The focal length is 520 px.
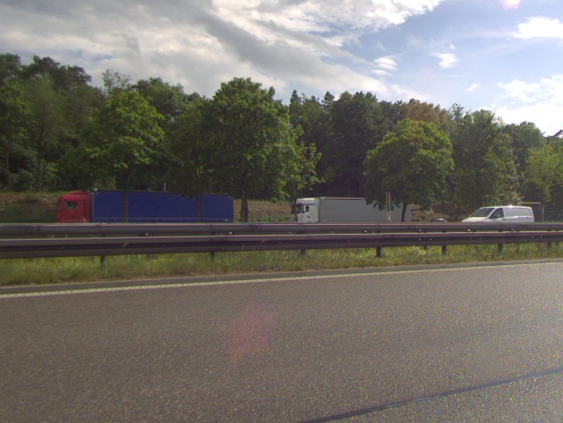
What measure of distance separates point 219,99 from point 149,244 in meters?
28.2

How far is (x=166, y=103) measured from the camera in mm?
63175

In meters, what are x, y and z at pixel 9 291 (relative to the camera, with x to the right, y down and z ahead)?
(-4.09, 1.16, 8.70)

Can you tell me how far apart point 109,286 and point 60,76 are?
263ft

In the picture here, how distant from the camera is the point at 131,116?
35340 millimetres

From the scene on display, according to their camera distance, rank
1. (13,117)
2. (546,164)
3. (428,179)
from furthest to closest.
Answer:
(13,117) > (546,164) > (428,179)

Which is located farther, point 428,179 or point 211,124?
point 428,179

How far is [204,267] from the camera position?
10168 millimetres

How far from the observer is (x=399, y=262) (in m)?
11.9

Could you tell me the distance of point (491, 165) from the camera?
4971cm

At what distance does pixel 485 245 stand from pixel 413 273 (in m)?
4.59

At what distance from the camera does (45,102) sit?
6715 centimetres

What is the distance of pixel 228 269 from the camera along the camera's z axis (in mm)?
10233

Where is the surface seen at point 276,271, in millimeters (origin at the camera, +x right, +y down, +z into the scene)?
(-70, 1161, 10617)

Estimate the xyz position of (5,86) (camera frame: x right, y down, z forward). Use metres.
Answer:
(-31.38, -13.97, 65.41)

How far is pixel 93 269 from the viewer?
9.59 metres

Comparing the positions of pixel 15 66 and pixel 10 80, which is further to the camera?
pixel 15 66

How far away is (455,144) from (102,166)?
3459cm

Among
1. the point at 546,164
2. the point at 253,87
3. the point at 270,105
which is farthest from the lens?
the point at 546,164

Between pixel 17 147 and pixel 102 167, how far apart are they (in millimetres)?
42748

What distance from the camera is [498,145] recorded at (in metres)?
52.2

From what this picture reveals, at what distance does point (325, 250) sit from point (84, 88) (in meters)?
58.7
